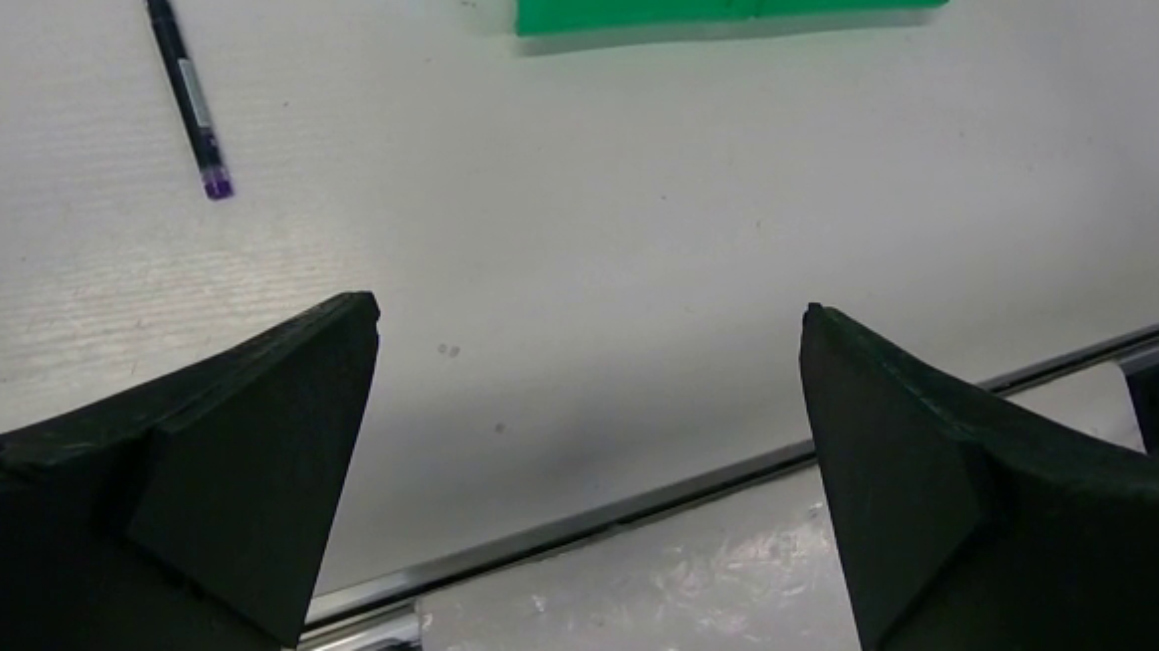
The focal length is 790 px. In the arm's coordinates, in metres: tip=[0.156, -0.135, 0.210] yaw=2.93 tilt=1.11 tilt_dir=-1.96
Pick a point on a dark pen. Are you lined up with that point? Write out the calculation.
Dark pen: at (180, 68)
Going straight down, the gripper lands at: (444, 353)
Error right in the picture ~ -0.113 m
Error up in the picture ~ 0.112 m
Picture right, in the arm's axes = (cos(yaw), sin(yaw)) = (cos(2.93), sin(2.93)) = (-0.978, 0.210)
Picture up, in the arm's axes = (-sin(yaw), cos(yaw)) = (-0.210, -0.978)
Move = error right * picture right + error up * picture up = -0.113 * (-0.978, 0.210) + 0.112 * (-0.210, -0.978) = (0.087, -0.133) m
Target = tip + move = (0.156, -0.135) + (0.087, -0.133) = (0.243, -0.268) m
Length of the move = sqrt(0.087**2 + (-0.133)**2) = 0.159 m
Lined up (within 0.02 m)? 0.159 >= 0.02, so no
